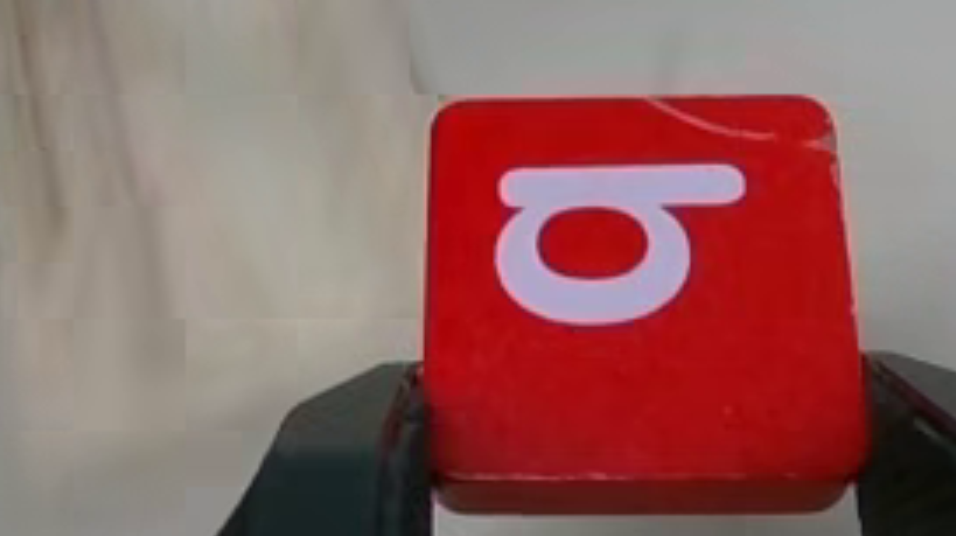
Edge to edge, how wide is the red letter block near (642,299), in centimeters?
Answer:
approximately 3.0 cm
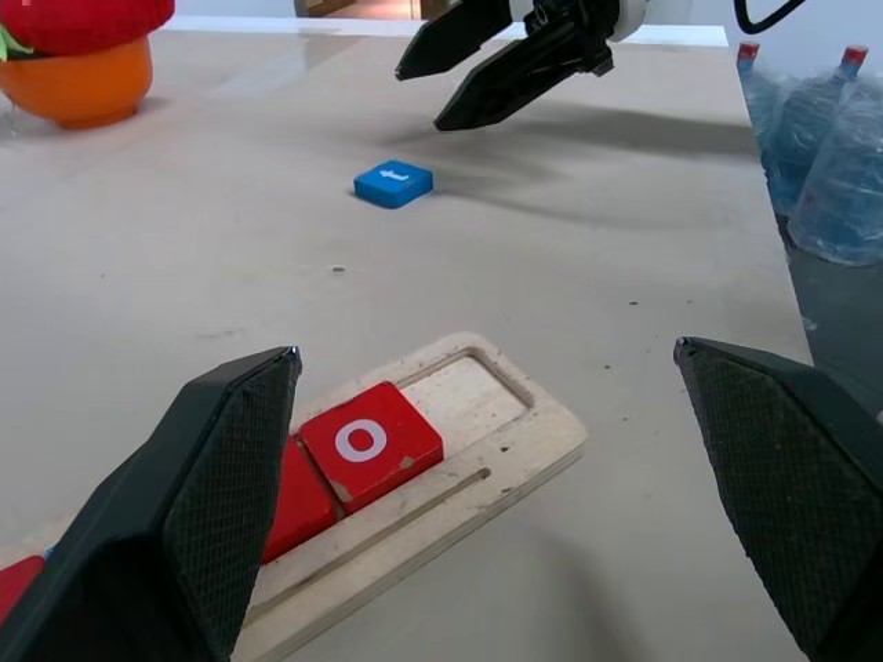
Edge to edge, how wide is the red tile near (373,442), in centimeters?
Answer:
approximately 3.2 cm
